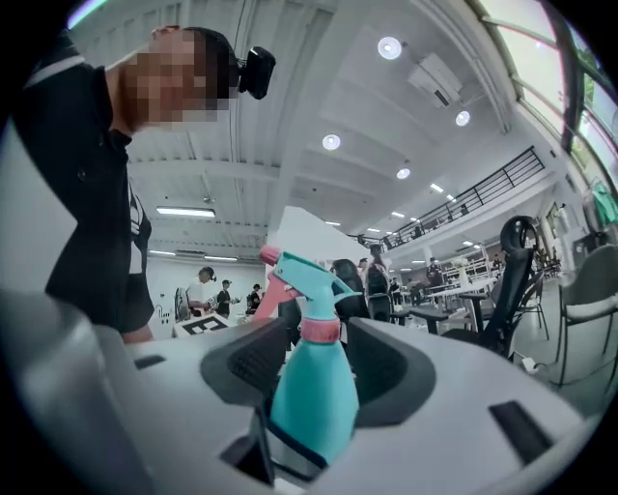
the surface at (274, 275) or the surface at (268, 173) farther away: the surface at (268, 173)
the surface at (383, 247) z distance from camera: 5.8 metres
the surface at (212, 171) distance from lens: 1.7 metres
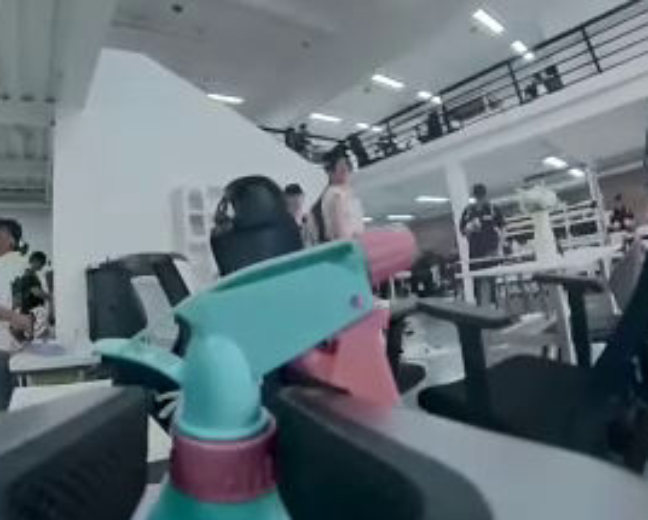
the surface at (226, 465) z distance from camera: 0.1 metres
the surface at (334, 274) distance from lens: 0.1 metres
